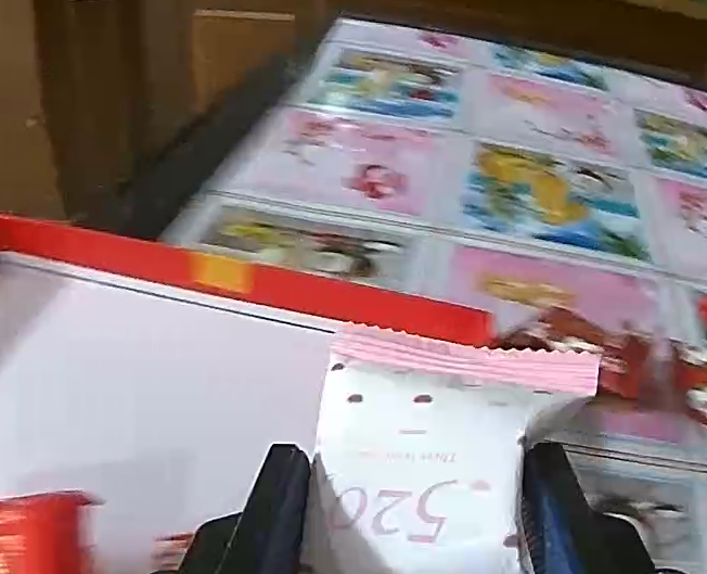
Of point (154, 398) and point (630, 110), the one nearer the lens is point (154, 398).
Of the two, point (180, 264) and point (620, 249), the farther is point (620, 249).
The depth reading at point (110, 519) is 214 mm.
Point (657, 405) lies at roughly 288 mm from the camera.
